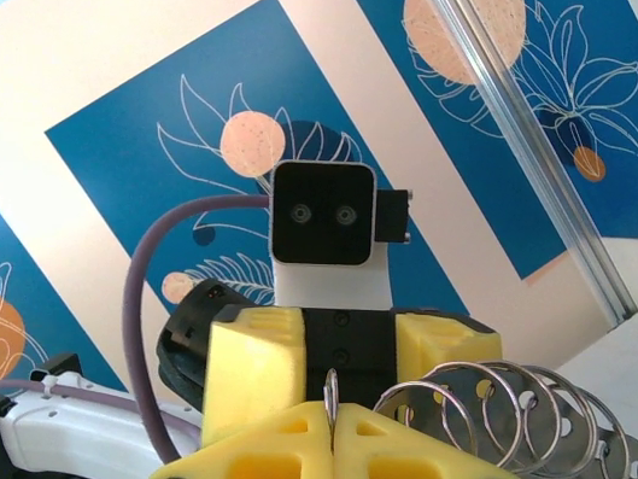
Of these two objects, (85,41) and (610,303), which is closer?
(85,41)

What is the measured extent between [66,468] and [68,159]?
1.747 ft

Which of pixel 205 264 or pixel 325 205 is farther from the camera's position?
pixel 205 264

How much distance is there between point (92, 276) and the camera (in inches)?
29.09

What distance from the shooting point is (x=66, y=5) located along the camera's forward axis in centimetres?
72.5

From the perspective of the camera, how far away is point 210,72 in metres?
0.75

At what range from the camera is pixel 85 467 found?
323 millimetres

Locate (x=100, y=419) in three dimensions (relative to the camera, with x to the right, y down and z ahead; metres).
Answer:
(-0.155, 0.127, 0.332)

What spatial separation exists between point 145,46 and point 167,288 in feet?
1.23

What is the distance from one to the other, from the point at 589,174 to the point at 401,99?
314 millimetres

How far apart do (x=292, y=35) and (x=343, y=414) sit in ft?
2.50

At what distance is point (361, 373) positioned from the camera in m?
0.18

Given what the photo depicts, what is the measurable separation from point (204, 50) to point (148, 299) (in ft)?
1.31

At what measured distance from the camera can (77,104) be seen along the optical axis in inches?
28.75

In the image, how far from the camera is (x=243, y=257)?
2.498ft

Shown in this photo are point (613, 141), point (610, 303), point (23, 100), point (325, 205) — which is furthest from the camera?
point (610, 303)

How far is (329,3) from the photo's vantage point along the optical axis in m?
0.76

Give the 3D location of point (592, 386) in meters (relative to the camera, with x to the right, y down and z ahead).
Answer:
(0.393, 0.211, 0.659)

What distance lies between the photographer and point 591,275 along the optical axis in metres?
0.81

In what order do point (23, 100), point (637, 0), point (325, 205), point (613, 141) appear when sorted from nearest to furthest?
point (325, 205) < point (637, 0) < point (613, 141) < point (23, 100)

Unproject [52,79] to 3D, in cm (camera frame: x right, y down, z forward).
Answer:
(-40.2, -24.1, 72.6)

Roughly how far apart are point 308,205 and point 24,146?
0.70 meters

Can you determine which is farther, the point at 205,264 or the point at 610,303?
the point at 610,303
